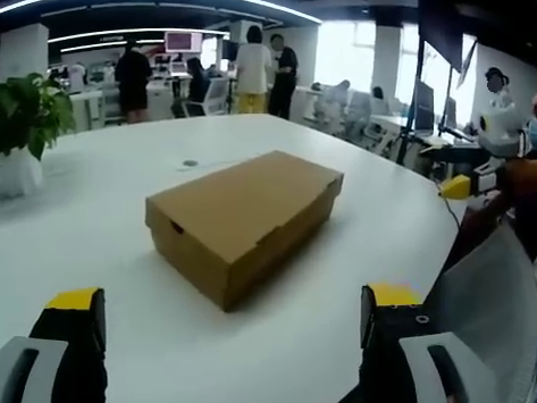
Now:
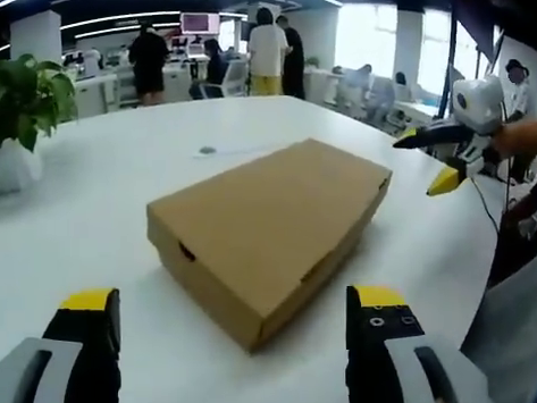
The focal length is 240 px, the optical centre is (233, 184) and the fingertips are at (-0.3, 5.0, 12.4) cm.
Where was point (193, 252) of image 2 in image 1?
[182, 226]
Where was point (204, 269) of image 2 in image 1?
[189, 237]
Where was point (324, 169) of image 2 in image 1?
[282, 173]
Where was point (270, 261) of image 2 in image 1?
[235, 231]
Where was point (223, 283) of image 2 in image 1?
[201, 244]
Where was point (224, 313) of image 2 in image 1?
[201, 276]
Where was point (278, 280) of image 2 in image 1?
[240, 242]
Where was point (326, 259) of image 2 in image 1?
[277, 231]
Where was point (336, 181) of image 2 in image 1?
[291, 181]
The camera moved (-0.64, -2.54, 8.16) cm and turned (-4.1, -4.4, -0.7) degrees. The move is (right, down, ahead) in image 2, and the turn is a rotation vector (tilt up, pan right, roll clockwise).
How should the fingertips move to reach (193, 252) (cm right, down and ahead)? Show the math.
Match in image 1: (182, 226)
Lens distortion: small
Without the rotation = (182, 226) rotated by (4.1, 4.4, 0.7) degrees = (201, 208)
Disparity in y = 208 - 252 = -44 px
Pixels from centre = 208 - 184 = 24 px
Depth = (focal length * move down - pixels from centre * move ahead) / disparity = (240 * (-2.54) - 24 * 8.16) / (-44) = (-609.6 - 195.84) / (-44) = -805.44 / (-44) = 18.3 cm
Right of the camera ≈ -3.1 cm
Down from the camera ≈ 5.4 cm
From the fingertips = (right, down, depth) - fingertips = (-3.1, 5.4, 18.3) - (-0.3, 5.0, 12.4) = (-2.8, 0.4, 5.9) cm
Between the fingers? no
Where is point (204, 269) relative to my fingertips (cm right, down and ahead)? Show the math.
Match in image 1: (189, 237)
Lens distortion: small
Without the rotation = (189, 237) rotated by (4.1, 4.4, 0.7) degrees = (208, 218)
Disparity in y = 218 - 269 = -51 px
Pixels from centre = 218 - 184 = 34 px
Depth = (focal length * move down - pixels from centre * move ahead) / disparity = (240 * (-2.54) - 34 * 8.16) / (-51) = (-609.6 - 277.44) / (-51) = -887.04 / (-51) = 17.4 cm
Right of the camera ≈ -2.2 cm
Down from the camera ≈ 6.5 cm
From the fingertips = (right, down, depth) - fingertips = (-2.2, 6.5, 17.4) - (-0.3, 5.0, 12.4) = (-1.9, 1.5, 5.0) cm
Between the fingers? no
